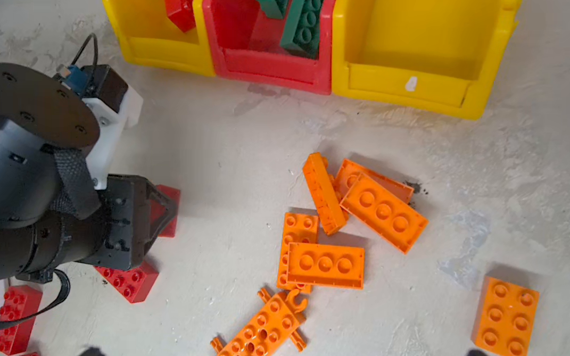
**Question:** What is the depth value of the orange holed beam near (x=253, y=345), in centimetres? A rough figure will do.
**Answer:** 32 centimetres.

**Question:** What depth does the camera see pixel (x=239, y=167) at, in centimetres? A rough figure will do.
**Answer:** 37 centimetres.

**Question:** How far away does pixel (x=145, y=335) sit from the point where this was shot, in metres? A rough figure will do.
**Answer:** 0.37 metres.

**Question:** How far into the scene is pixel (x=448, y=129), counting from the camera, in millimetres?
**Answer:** 309 millimetres.

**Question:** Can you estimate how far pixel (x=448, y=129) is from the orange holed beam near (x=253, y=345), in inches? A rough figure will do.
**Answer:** 10 inches.

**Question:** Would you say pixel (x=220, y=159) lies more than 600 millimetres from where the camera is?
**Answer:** No.

